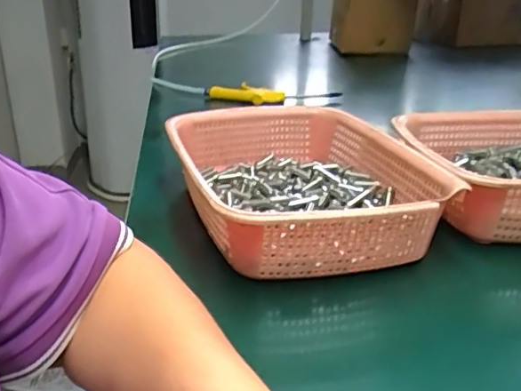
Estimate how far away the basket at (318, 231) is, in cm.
54.2
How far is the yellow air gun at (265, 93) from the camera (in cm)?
98.4
